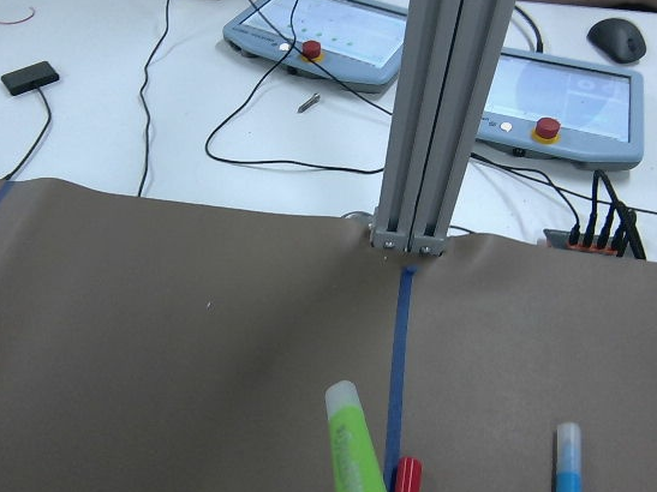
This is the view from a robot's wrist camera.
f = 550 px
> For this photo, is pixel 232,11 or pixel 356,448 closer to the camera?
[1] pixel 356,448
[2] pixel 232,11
[1] pixel 356,448
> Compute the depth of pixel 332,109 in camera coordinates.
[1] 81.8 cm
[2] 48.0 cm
[1] 81.8 cm
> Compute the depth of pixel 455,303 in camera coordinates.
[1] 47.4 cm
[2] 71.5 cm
[1] 47.4 cm
